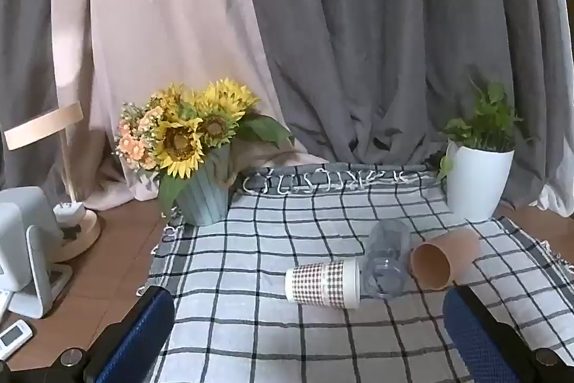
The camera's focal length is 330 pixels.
Question: Where along the depth axis is the white potted plant at (481, 148), counting from the camera in millimeters?
Answer: 558 mm.

Question: the chequered paper cup at (331, 285) broader than 30 mm
Write 1 for yes and 0 for no.
Answer: 1

Question: The chequered paper cup at (331, 285) to the white potted plant at (481, 148), how far in millimeters?
Answer: 397 mm.

Question: At what distance from the camera does the tan cup at (451, 246) appear in millimeters?
Answer: 434 mm.

